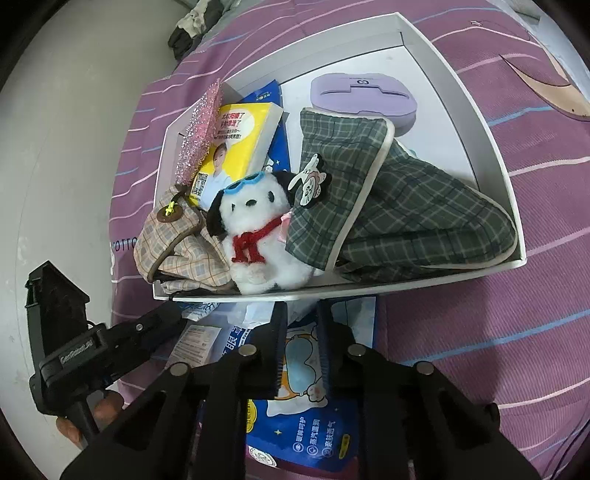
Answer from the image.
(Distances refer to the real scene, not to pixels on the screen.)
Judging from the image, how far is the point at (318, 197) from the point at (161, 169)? I get 0.193 m.
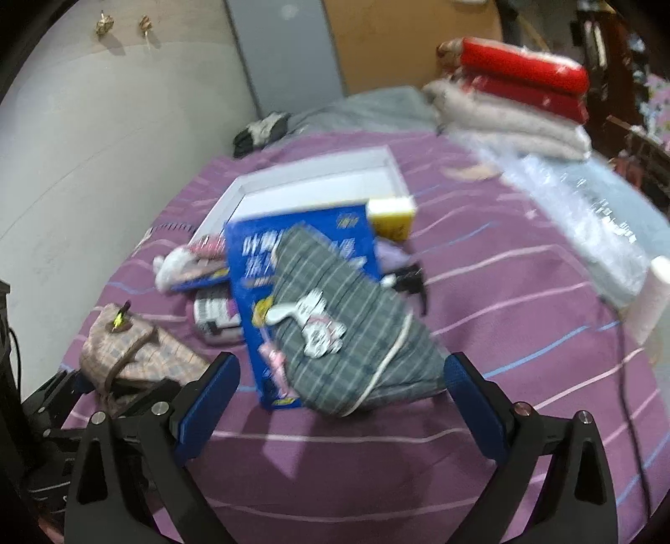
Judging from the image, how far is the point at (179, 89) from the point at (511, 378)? I get 0.983 m.
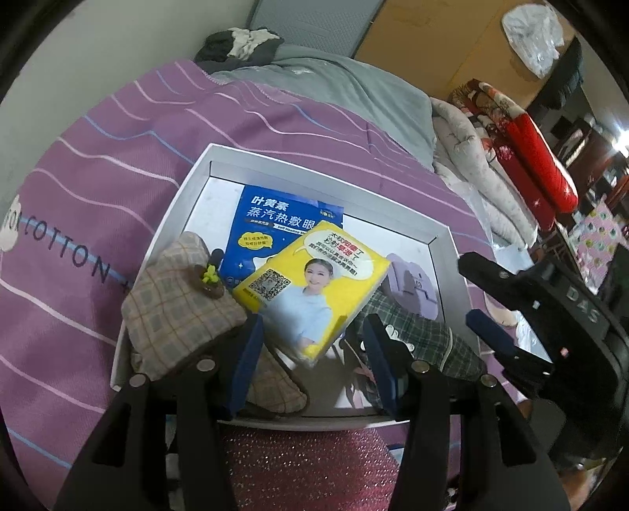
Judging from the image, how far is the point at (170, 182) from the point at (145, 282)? I get 0.096 m.
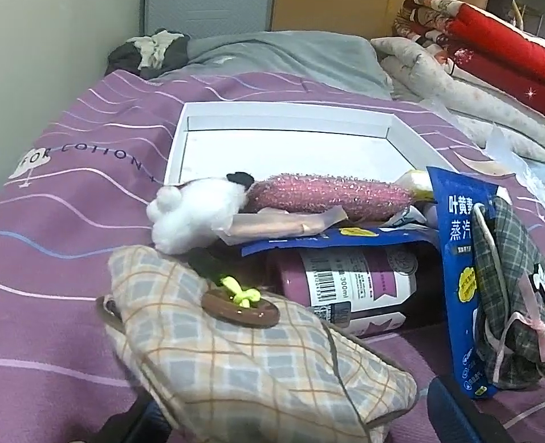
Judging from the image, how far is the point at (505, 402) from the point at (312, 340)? I get 0.133 m.
